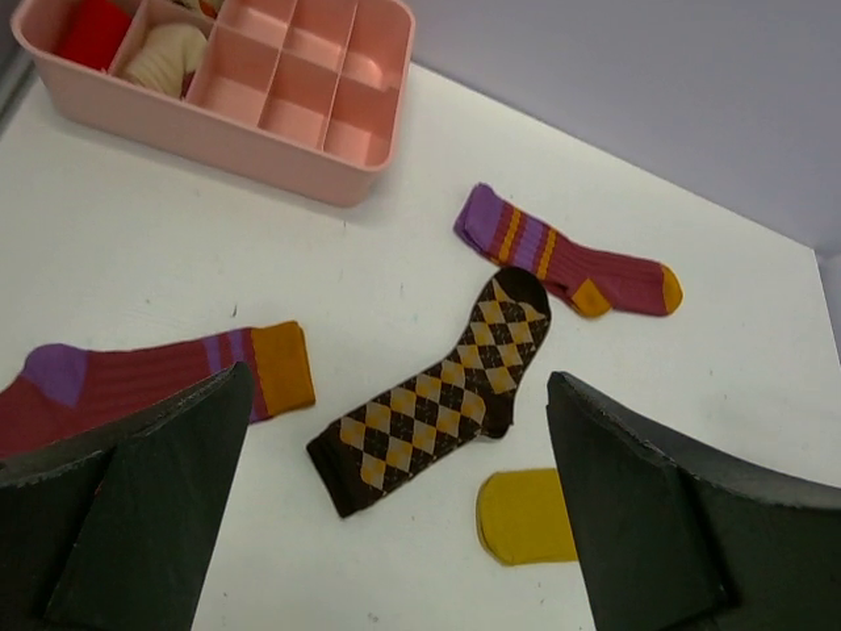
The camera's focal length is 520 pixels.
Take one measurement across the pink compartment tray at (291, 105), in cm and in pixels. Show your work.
Real size ≈ 30.5 cm
Edges: (54, 103), (401, 103)
Apparent size = 401 - 54 = 347 px
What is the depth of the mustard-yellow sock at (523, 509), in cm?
46.9
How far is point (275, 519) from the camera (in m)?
0.413
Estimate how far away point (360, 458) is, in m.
0.447
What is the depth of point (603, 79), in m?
0.634
